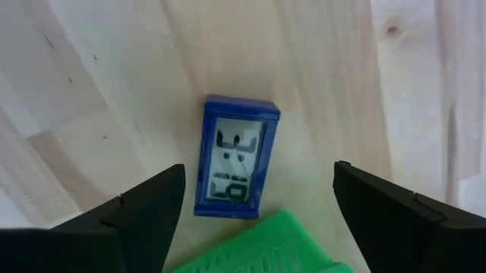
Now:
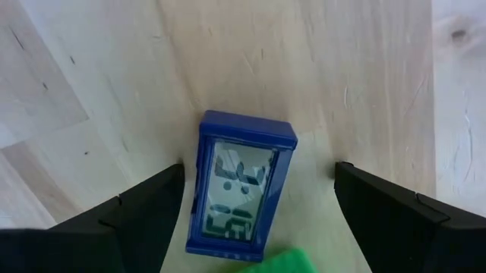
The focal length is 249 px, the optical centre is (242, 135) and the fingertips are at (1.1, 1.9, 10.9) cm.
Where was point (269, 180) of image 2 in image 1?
[260, 148]
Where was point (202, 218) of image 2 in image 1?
[207, 184]
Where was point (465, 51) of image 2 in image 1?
[398, 44]
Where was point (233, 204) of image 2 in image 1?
[232, 170]
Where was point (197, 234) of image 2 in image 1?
[203, 199]
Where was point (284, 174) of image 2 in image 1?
[271, 143]
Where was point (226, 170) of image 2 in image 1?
[226, 141]
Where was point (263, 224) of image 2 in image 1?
[256, 186]
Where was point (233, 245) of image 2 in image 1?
[233, 206]
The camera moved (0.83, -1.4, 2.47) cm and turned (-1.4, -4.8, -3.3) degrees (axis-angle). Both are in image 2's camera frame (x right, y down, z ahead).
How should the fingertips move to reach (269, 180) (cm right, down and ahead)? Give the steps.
Same point in image 1: (260, 148)
Lens distortion: small
Corrected for the turn = (260, 148) rotated by (1.4, 4.8, 3.3) degrees = (280, 144)
Shift in y = 144 − 180 = -36 px
Pixels from centre = 144 − 135 = 9 px
Depth = (focal length × move down − pixels from centre × move ahead) / shift = (249 × (-1.4) − 9 × 2.47) / (-36) = (-348.6 − 22.23) / (-36) = -370.83 / (-36) = 10.3 cm
Right of the camera = (x − centre x) × depth / focal length = (269 − 242) × 10.3 / 249 = 1.1 cm
Down from the camera = (y − centre y) × depth / focal length = (180 − 135) × 10.3 / 249 = 1.9 cm
From the fingertips = (right, down, depth) − fingertips = (1.1, 1.9, 10.3) − (1.1, 1.9, 10.9) = (0.0, 0.0, -0.6) cm
Between the fingers? yes
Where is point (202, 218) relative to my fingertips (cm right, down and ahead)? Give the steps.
Same point in image 1: (207, 184)
Lens distortion: small
Corrected for the turn = (207, 184) rotated by (1.4, 4.8, 3.3) degrees = (226, 176)
Shift in y = 176 − 218 = -42 px
Pixels from centre = 176 − 135 = 41 px
Depth = (focal length × move down − pixels from centre × move ahead) / shift = (249 × (-1.4) − 41 × 2.47) / (-42) = (-348.6 − 101.27) / (-42) = -449.87 / (-42) = 10.7 cm
Right of the camera = (x − centre x) × depth / focal length = (202 − 242) × 10.7 / 249 = -1.7 cm
Down from the camera = (y − centre y) × depth / focal length = (218 − 135) × 10.7 / 249 = 3.6 cm
From the fingertips = (right, down, depth) − fingertips = (-1.7, 3.6, 10.7) − (1.1, 1.9, 10.9) = (-2.8, 1.7, -0.2) cm
Between the fingers? maybe
